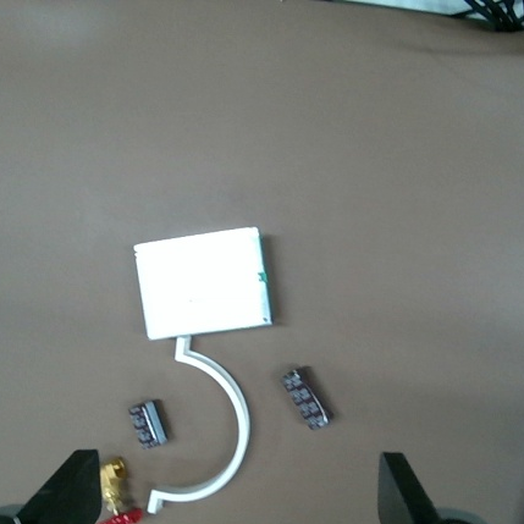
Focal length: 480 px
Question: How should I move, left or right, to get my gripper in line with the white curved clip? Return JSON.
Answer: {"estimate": "left"}

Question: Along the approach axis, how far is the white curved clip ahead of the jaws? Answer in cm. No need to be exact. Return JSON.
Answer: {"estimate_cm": 34}

